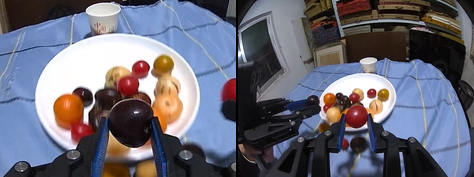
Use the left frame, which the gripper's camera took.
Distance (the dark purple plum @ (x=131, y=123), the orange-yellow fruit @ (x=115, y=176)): 99 mm
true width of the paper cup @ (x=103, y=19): 61 mm
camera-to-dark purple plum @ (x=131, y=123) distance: 105 mm
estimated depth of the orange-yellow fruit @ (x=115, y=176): 165 mm
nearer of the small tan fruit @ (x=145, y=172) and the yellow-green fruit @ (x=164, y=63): the small tan fruit
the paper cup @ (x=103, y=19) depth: 323 mm
